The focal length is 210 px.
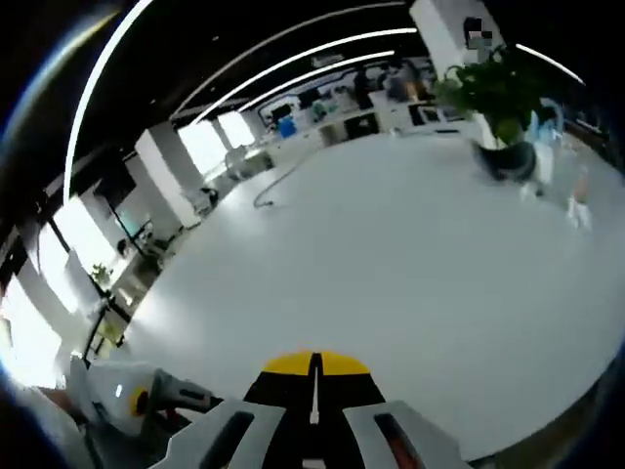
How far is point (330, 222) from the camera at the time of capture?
0.42m

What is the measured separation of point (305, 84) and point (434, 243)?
20.766 feet

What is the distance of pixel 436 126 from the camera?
710mm

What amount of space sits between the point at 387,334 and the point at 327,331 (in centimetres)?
7.3

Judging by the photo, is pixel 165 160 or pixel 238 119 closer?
pixel 165 160

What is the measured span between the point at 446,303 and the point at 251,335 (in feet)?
0.87

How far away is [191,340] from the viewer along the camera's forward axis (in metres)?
0.31

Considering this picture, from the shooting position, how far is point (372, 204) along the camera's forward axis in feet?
1.35

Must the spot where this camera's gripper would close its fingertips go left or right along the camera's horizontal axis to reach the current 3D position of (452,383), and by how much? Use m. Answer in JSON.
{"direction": "right", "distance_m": 0.119}

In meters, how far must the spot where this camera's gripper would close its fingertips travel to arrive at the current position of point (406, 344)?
0.11

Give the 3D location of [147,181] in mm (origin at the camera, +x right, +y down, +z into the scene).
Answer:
(-3755, -1621, 3338)

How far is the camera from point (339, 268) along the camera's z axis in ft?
1.03

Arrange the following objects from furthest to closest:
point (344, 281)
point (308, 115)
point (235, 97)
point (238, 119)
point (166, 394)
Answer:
point (238, 119) > point (235, 97) > point (308, 115) > point (344, 281) > point (166, 394)

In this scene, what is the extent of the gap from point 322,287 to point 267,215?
1.208 ft

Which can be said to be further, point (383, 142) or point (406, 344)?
point (383, 142)

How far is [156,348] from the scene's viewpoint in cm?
32.8

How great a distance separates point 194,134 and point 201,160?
848mm

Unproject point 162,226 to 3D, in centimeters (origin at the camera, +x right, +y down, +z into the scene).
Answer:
(-338.2, -59.6, 368.7)

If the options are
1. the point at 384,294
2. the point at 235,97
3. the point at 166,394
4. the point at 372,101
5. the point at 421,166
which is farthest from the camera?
the point at 235,97

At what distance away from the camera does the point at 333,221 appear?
422 mm

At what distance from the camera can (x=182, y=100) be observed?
2682 millimetres

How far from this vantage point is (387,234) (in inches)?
12.87

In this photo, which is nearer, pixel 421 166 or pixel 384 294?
pixel 384 294

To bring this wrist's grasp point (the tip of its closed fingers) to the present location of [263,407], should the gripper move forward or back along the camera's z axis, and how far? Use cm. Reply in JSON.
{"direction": "back", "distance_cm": 7.7}

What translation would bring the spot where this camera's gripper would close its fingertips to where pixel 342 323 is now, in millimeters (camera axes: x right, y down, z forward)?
(23, 31, 113)

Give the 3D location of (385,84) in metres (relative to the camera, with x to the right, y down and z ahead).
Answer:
(1.113, -2.634, 2.285)

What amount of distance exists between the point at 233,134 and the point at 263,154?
3537 millimetres
